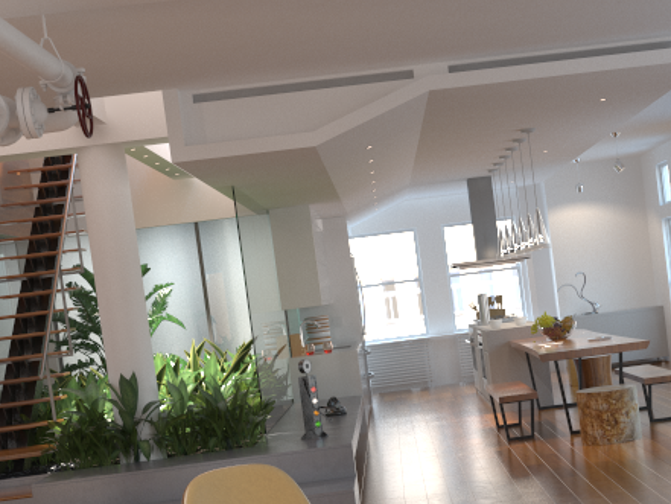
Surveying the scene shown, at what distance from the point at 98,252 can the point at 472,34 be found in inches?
130

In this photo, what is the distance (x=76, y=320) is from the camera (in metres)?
14.0

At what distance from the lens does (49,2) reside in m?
5.61

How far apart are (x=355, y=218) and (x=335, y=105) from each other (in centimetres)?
829

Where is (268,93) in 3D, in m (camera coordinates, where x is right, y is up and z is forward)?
(-0.41, 0.98, 8.61)

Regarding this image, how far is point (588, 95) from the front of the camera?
9.46m

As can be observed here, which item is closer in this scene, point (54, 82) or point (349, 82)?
point (54, 82)

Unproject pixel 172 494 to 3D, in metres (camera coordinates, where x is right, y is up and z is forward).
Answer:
(-1.06, -1.59, 8.89)

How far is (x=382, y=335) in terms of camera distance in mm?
18376

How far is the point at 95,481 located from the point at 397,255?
994 centimetres

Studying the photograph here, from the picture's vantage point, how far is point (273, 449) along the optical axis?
358 inches

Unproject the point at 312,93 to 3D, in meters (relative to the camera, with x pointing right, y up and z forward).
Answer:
(-0.13, 0.98, 8.56)

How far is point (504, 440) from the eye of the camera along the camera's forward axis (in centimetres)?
1096

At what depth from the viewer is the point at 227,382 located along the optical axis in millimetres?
10249

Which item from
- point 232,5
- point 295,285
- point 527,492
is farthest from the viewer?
point 295,285

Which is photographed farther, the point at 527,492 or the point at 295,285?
the point at 295,285

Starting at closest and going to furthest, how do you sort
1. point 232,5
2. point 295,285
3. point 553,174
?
point 232,5 → point 295,285 → point 553,174

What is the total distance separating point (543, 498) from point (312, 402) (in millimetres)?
2222

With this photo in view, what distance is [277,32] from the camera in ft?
23.3

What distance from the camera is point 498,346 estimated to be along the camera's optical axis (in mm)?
13369

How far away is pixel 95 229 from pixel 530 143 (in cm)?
454

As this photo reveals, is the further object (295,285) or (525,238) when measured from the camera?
(295,285)

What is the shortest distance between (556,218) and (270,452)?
31.3 feet
